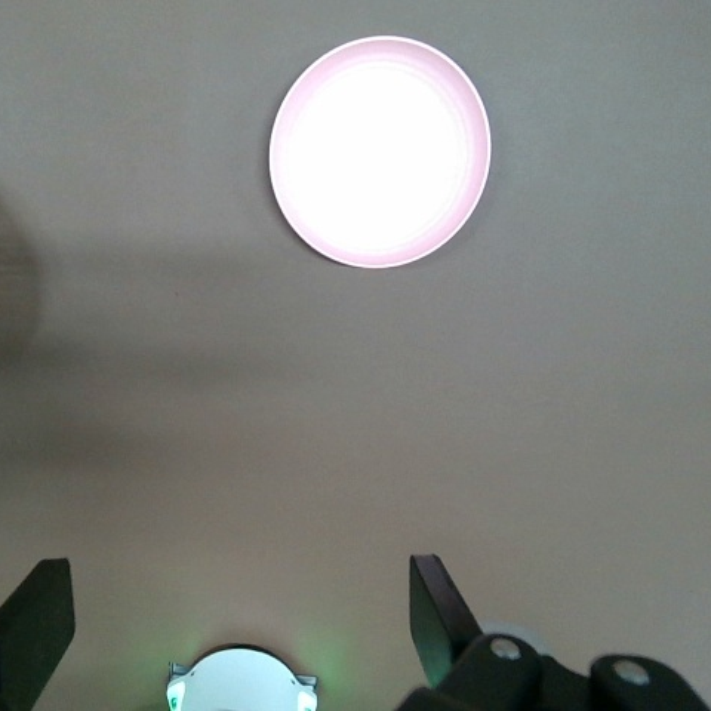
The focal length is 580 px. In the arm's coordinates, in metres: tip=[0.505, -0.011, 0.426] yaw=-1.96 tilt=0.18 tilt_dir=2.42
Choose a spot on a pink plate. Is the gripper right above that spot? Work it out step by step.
Pink plate: pixel (379, 147)
Going straight down, the gripper lands at: (287, 298)
Error right in the image: about 0.086 m
Error up in the image: about 0.141 m
Image right, in the arm's axes = (cos(yaw), sin(yaw)) = (cos(-1.96), sin(-1.96)) = (-0.379, -0.925)
Image up, in the arm's axes = (-sin(yaw), cos(yaw)) = (0.925, -0.379)
Move = error right * image right + error up * image up = 0.086 * (-0.379, -0.925) + 0.141 * (0.925, -0.379) = (0.098, -0.133) m
Target = tip + move = (0.505, -0.011) + (0.098, -0.133) = (0.603, -0.144) m
Distance to move = sqrt(0.098^2 + (-0.133)^2) = 0.165 m
Lined up (within 0.02 m)? 0.165 >= 0.02, so no
